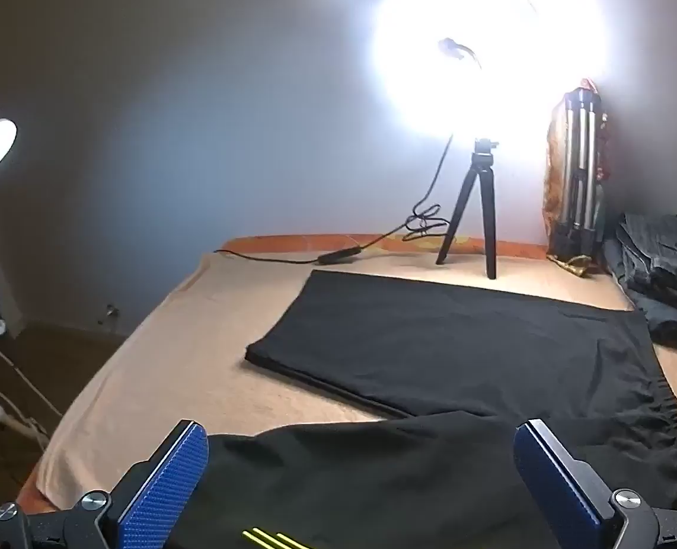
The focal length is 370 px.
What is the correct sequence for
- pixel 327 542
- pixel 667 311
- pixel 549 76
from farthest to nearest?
1. pixel 549 76
2. pixel 667 311
3. pixel 327 542

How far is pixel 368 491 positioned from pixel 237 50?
2.267 ft

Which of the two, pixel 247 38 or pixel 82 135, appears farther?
pixel 82 135

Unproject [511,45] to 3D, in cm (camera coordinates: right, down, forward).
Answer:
(26.4, -37.9, 44.8)

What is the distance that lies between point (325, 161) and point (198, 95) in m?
0.292

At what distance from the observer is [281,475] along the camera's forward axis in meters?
0.245

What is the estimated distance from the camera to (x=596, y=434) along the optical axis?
236 mm

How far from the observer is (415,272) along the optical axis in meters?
0.529

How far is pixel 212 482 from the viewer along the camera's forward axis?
0.781ft

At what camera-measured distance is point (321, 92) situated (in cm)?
56.9

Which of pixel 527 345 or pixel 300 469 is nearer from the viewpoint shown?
pixel 300 469

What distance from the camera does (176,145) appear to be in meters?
0.665

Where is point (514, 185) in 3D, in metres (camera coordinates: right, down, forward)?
(0.302, -0.162, 0.564)

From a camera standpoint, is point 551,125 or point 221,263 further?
point 221,263

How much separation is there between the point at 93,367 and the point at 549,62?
1333mm

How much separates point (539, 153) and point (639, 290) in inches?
11.10

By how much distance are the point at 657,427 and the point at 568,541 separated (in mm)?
311

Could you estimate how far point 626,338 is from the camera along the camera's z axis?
1.104ft

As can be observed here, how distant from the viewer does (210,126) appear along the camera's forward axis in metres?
0.634

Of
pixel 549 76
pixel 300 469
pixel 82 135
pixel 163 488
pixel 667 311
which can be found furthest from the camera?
pixel 82 135

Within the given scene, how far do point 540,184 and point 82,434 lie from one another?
0.755 metres

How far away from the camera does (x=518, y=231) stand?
600 mm

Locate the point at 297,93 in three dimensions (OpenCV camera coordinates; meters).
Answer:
(-0.074, -0.319, 0.576)
